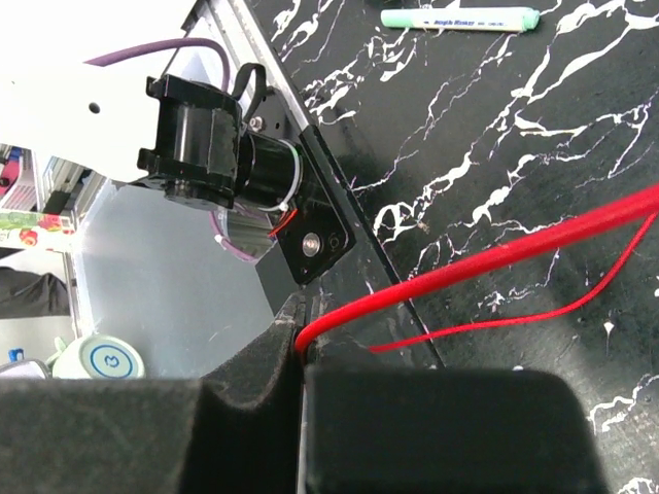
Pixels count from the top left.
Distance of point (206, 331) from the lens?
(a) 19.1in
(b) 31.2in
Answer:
a
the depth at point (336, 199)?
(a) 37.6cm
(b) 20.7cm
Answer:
a
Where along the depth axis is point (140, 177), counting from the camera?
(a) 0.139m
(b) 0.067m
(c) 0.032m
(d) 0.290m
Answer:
d
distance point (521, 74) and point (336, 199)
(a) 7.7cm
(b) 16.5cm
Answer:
b
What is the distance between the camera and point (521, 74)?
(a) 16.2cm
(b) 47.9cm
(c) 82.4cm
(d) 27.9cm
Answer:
d
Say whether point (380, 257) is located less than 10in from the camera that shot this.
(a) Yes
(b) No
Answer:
b
